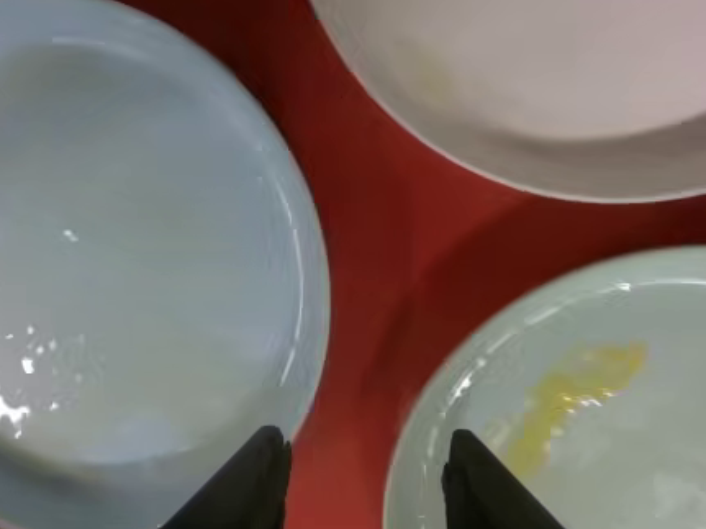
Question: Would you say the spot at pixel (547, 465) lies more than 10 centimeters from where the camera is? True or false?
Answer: True

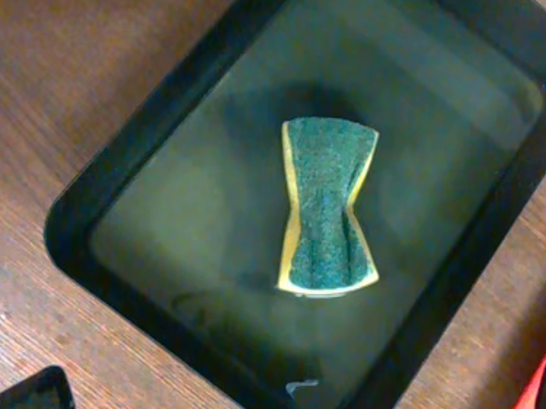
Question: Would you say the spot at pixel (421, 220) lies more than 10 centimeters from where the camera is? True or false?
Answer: True

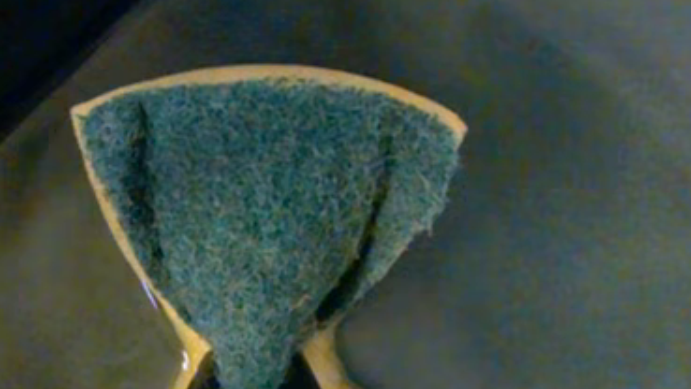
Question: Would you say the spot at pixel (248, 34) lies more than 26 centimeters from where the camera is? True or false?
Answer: False

